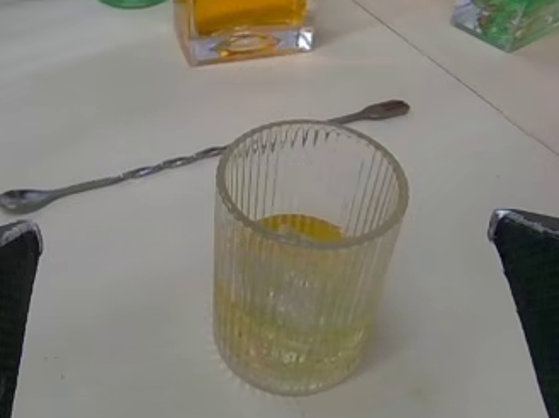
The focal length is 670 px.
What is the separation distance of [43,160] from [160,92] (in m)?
0.094

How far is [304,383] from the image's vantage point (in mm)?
283

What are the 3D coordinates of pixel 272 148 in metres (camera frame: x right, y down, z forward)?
(-0.003, -0.024, 0.265)

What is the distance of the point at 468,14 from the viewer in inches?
19.88

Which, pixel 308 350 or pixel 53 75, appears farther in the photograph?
pixel 53 75

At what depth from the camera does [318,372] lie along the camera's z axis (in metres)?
0.282

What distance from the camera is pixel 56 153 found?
1.215ft

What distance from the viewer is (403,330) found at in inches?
12.28

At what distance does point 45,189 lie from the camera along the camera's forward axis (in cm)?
34.9

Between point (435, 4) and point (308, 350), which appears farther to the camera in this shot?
point (435, 4)

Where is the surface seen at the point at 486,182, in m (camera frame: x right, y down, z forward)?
(0.116, -0.015, 0.391)

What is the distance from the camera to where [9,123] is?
1.266ft

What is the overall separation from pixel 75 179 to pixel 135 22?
0.172m

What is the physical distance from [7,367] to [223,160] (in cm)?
16.7

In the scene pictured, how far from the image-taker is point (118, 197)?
13.81 inches

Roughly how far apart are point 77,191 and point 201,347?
0.117 meters

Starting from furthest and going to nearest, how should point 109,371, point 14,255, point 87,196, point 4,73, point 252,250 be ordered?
point 4,73, point 87,196, point 109,371, point 252,250, point 14,255

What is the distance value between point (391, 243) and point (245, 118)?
19.7 cm

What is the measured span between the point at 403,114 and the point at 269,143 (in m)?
0.190

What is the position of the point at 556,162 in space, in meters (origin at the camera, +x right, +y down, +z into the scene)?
(0.161, -0.028, 0.409)

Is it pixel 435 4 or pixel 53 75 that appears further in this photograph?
pixel 435 4

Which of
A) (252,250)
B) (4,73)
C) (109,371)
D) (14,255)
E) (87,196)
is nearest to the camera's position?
(14,255)

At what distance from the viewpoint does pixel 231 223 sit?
236mm
